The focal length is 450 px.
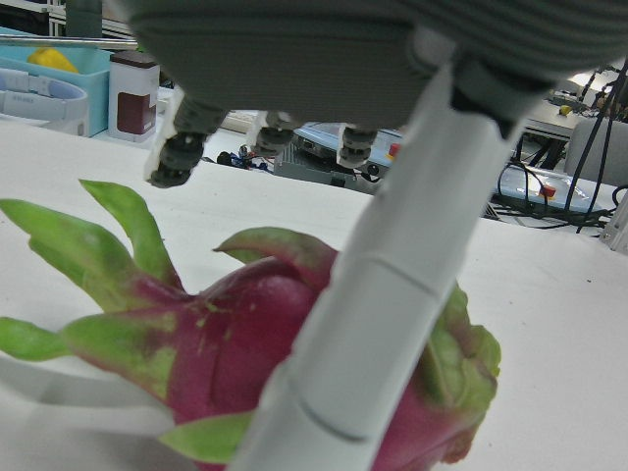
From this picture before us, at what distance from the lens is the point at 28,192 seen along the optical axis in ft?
1.252

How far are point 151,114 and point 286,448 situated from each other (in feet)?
2.664

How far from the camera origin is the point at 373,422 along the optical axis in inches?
2.74

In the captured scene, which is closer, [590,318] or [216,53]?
[216,53]

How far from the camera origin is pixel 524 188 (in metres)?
0.928

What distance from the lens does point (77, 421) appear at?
0.678 feet

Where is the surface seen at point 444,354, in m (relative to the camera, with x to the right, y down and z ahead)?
(0.040, 0.038, 0.141)

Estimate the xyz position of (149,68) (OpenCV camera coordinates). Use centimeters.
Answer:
(-26.8, -26.7, 73.2)

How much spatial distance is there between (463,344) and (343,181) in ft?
1.738

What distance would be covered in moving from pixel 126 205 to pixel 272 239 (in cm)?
9.1

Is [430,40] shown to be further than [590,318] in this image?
No

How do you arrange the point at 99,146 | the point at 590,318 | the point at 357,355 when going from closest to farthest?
the point at 357,355 → the point at 590,318 → the point at 99,146

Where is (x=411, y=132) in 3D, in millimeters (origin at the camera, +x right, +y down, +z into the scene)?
(16, -17, 75)

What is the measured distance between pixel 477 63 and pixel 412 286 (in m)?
0.035

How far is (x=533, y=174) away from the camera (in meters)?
1.003

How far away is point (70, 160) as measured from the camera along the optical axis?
1.487ft

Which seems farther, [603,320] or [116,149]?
[116,149]

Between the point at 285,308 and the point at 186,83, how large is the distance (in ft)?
0.273

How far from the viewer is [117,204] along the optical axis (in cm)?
21.8

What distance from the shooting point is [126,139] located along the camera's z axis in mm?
761

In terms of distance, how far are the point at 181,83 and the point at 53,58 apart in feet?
2.791

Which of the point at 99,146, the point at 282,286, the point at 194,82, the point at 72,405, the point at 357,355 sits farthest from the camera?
the point at 99,146

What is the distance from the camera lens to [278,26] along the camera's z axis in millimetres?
78
